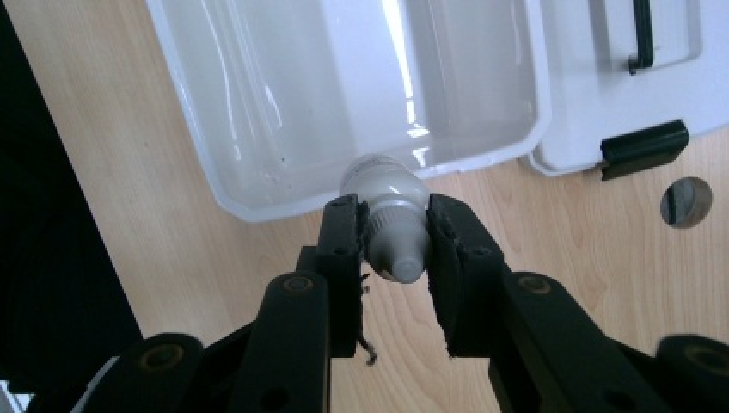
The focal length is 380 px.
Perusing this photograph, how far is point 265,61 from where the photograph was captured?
0.292 metres

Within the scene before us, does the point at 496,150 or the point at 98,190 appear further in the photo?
the point at 98,190

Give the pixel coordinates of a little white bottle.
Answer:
(391, 210)

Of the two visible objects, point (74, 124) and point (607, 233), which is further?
point (607, 233)

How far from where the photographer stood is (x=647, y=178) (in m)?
0.335

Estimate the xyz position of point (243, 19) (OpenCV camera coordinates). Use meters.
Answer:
(-0.093, -0.143, 0.285)

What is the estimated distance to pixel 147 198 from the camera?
0.310 m

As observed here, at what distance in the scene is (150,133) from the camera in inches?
11.81

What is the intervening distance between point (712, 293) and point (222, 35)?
1.661 ft

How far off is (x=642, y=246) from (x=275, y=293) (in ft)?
1.296

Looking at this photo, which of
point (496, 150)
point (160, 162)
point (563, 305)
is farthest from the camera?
point (160, 162)

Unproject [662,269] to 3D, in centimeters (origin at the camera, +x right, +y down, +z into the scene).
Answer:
(28.6, 6.1, 35.5)

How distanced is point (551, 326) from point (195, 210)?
30.7cm

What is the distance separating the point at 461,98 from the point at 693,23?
0.181m

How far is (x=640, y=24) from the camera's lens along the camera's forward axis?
0.830 ft

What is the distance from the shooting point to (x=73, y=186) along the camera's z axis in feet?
1.346

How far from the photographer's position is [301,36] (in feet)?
0.954

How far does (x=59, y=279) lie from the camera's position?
0.430 m
